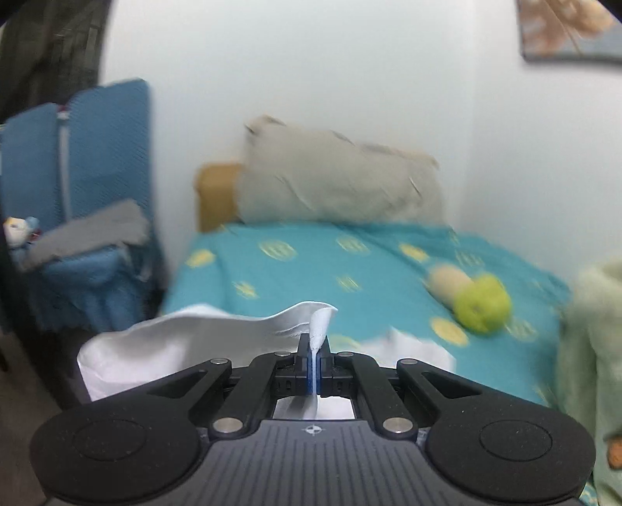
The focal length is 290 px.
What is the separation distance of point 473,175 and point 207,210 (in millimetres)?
1095

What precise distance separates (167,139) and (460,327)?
1022 millimetres

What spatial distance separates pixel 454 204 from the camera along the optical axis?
3.761 ft

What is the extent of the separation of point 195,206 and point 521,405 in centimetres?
105.0

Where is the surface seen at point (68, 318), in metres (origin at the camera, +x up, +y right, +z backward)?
(-0.131, -0.688, -0.581)

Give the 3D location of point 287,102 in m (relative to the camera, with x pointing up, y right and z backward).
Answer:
(0.572, -0.094, -0.863)

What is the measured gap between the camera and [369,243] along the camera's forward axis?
76.8 cm

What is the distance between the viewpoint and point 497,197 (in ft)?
3.232

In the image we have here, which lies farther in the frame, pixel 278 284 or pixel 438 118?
pixel 438 118

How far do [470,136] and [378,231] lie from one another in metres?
0.715

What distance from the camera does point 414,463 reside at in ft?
0.150

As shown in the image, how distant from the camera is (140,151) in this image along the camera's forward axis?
2.632 feet

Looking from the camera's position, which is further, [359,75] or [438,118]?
[438,118]

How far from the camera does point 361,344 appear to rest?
1.311ft

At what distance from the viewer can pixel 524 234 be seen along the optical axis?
2.832 ft

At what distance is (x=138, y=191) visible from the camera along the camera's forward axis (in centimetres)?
84.4

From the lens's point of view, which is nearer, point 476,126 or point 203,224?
point 203,224
